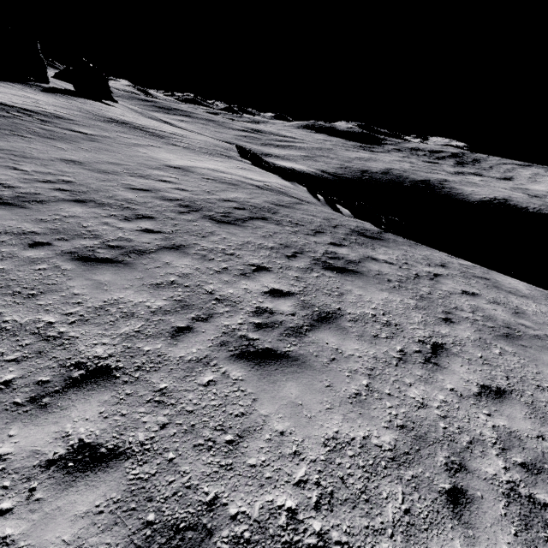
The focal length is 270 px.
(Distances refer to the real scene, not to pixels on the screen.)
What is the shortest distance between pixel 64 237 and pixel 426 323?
846cm

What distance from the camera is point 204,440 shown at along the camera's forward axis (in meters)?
3.08

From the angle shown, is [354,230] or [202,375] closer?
[202,375]

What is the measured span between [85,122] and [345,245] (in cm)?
2313

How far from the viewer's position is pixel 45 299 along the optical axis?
14.8 feet

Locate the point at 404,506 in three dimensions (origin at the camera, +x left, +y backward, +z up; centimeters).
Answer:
(-137, -288, -245)

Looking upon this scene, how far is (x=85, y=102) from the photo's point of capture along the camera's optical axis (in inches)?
1314

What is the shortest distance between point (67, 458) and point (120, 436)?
0.46 metres

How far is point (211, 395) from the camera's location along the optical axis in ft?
11.7

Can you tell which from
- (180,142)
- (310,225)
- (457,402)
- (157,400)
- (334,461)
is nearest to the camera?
(334,461)

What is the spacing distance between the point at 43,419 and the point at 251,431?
7.41 feet

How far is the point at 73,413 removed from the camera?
3070 millimetres

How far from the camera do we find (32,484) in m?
2.48

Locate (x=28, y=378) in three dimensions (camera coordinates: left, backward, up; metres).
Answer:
(2.96, -3.31, -1.27)

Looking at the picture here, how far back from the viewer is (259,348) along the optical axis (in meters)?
4.47

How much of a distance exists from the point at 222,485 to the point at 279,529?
657 mm

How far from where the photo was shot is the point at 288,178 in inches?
917

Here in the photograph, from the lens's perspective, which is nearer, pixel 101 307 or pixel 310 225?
pixel 101 307

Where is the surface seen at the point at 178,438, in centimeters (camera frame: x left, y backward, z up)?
(106, -304, -183)

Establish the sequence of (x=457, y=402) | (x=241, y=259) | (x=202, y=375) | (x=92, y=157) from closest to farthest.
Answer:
(x=202, y=375) < (x=457, y=402) < (x=241, y=259) < (x=92, y=157)

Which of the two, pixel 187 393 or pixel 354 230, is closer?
pixel 187 393

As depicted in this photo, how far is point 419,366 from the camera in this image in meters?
4.80

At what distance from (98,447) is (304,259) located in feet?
19.8
